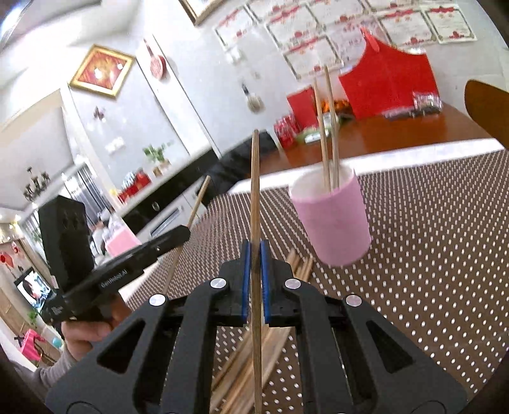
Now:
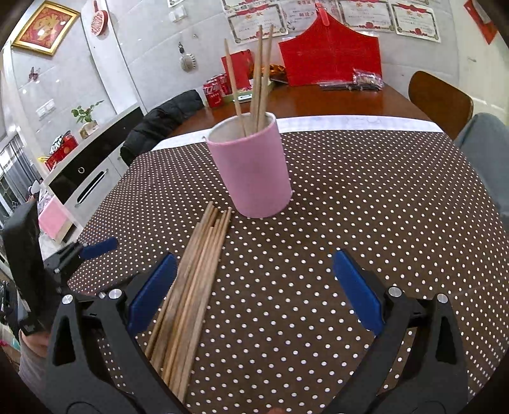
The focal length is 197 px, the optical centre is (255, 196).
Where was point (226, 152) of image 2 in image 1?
[311, 208]
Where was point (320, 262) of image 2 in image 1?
[394, 309]
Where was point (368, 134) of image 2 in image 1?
[438, 167]
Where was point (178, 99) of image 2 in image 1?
[250, 140]
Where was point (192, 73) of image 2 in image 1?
[260, 113]
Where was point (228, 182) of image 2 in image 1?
[311, 233]
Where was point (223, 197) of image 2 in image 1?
[304, 244]
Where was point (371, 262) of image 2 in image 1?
[439, 307]
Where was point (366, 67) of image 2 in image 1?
[423, 89]
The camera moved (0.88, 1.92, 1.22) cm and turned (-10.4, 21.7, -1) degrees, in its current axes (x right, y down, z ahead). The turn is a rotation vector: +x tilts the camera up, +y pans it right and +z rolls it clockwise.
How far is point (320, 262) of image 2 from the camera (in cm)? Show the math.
Match in image 1: (394, 309)
Lens distortion: too large to triangulate
Depth by eye ≈ 18.2 cm
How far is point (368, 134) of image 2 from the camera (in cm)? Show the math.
Match in image 1: (438, 167)
Lens distortion: too large to triangulate
Depth by eye ≈ 32.1 cm
